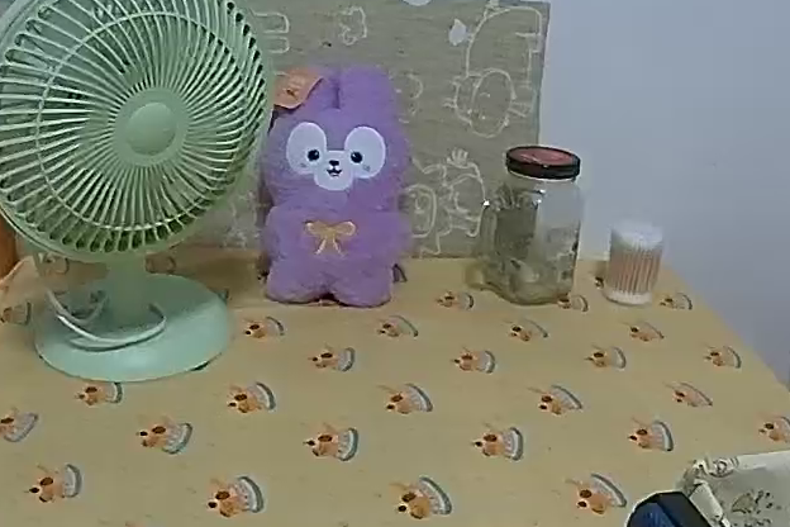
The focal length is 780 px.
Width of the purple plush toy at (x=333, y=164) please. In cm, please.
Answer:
Looks like 12.3 cm.
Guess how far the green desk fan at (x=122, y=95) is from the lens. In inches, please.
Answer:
It's roughly 18.9 in from the lens.
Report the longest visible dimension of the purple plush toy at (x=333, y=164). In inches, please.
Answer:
Roughly 8.7 in at its longest.
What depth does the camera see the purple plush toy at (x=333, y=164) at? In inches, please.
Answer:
Its depth is about 27.7 in.
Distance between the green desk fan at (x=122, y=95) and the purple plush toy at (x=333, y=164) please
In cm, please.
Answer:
It's about 26.8 cm.
